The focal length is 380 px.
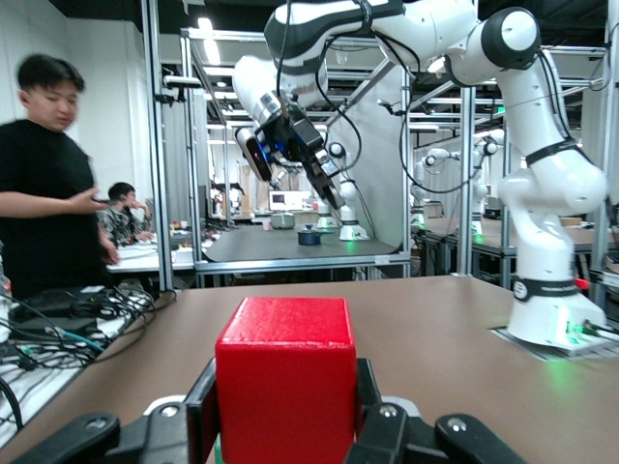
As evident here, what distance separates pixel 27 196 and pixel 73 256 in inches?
11.34

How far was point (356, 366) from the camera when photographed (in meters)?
0.138

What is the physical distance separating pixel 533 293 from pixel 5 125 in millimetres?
1759

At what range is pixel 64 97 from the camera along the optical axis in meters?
1.420

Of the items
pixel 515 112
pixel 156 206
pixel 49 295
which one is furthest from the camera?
pixel 156 206

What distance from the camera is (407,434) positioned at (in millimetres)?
108

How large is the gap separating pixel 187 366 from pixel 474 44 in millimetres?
870

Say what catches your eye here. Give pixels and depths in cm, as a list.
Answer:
- red block [285, 377]: 13.2 cm

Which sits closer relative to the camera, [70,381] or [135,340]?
[70,381]

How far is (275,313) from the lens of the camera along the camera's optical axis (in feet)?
0.522

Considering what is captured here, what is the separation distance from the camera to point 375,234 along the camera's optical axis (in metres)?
2.742

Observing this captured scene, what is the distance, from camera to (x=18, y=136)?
1358mm

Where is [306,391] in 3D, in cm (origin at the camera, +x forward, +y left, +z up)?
(13.2, 0.2, -5.5)

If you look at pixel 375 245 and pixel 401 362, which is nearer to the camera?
pixel 401 362

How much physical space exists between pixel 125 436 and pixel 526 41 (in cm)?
84.5

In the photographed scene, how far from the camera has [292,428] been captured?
0.134 m

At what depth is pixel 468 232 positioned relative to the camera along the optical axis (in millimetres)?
1598

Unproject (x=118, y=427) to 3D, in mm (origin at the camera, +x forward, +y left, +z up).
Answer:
(108, 56, -56)
